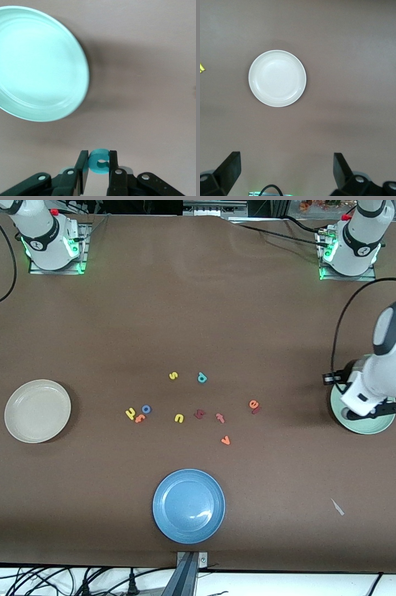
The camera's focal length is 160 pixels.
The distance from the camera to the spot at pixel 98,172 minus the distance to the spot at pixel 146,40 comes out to -11.6 cm.
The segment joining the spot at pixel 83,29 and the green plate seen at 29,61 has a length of 11.1 cm.
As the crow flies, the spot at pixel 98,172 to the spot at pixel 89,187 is 34.6 cm.
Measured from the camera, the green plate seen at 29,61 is 28.6 cm away.
